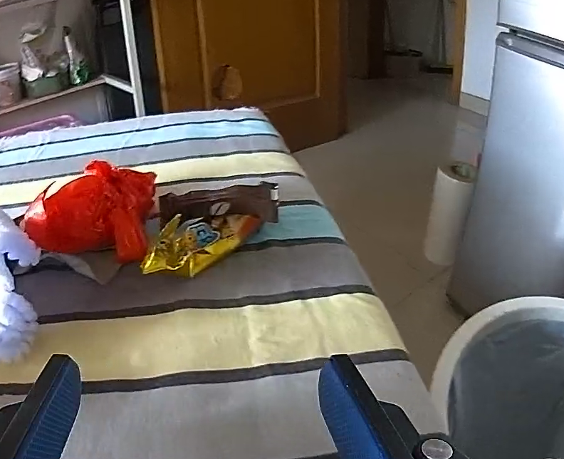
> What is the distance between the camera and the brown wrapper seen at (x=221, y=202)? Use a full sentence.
Measured from the camera, the brown wrapper seen at (x=221, y=202) is 275 millimetres away.
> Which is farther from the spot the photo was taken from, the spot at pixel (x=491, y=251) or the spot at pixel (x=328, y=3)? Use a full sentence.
Of the spot at pixel (x=491, y=251) and the spot at pixel (x=328, y=3), the one sitting further away is the spot at pixel (x=328, y=3).
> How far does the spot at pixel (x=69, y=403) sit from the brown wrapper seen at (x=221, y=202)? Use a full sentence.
The brown wrapper seen at (x=221, y=202) and the spot at pixel (x=69, y=403) sit about 190 millimetres from each other.
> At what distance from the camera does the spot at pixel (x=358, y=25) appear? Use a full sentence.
Along the camera's viewing axis, the spot at pixel (x=358, y=25) is 2737 millimetres out.
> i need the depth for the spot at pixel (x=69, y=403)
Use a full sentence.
Relative to the camera, the spot at pixel (x=69, y=403) sits at a depth of 95 millimetres.
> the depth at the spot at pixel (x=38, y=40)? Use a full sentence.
From the viewpoint of this photo, the spot at pixel (x=38, y=40) is 1078 millimetres away.
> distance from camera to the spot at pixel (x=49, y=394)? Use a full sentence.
Looking through the camera, the spot at pixel (x=49, y=394) is about 84 millimetres away.
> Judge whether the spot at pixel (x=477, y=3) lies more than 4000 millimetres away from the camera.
no
